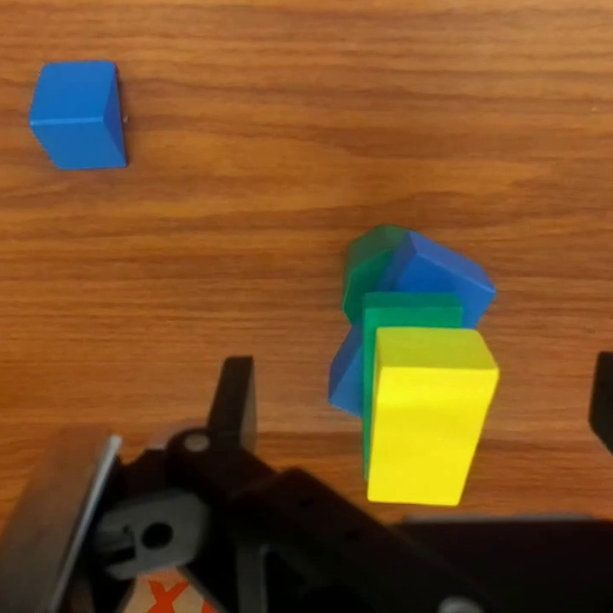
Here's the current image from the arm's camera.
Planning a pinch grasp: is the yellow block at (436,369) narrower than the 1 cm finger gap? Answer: no
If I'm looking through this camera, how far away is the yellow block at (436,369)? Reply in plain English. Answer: I'd say 17 cm.
